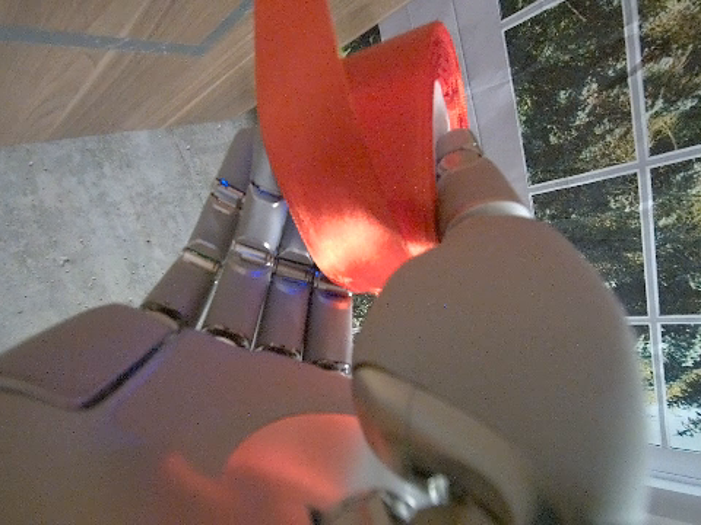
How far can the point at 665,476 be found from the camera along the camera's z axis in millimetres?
530

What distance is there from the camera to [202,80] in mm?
421

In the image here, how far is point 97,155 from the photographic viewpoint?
441 mm

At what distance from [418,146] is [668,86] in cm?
46.7

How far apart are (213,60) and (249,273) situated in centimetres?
38.0

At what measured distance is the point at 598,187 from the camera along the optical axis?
445 millimetres

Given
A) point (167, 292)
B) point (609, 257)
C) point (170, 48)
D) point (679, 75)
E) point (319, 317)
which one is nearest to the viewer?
point (167, 292)

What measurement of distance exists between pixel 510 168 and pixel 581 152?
8.0cm

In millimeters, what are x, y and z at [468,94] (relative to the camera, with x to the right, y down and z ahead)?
(162, -217, 477)

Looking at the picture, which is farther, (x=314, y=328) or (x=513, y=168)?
(x=513, y=168)

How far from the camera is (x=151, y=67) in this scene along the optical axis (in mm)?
336

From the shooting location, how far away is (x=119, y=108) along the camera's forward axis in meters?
0.392

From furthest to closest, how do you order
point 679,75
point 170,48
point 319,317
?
point 679,75, point 170,48, point 319,317

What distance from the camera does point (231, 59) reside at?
397 millimetres

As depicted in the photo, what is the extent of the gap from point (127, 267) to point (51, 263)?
0.087 meters

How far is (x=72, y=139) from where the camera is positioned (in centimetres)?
41.8

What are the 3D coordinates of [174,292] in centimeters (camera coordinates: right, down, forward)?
(-5.2, 0.8, 9.2)

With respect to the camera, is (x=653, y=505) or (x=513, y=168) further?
(x=653, y=505)

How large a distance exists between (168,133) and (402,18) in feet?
1.328

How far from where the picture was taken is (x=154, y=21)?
269mm

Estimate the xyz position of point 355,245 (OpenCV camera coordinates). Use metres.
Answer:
(0.001, -0.004, 0.096)

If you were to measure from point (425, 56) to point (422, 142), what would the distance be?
0.024 meters
